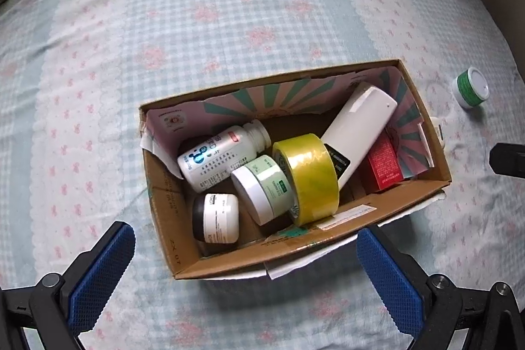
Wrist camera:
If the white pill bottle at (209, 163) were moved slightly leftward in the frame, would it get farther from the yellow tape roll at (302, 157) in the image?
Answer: yes
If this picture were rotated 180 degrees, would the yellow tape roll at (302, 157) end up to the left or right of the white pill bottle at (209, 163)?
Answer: left
